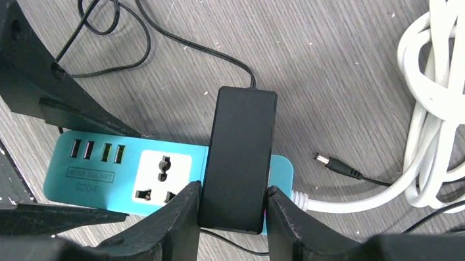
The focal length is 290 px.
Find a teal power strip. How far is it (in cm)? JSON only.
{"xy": [116, 173], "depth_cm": 17.8}
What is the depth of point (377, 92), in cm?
18.7
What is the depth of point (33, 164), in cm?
23.1
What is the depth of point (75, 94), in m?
0.148
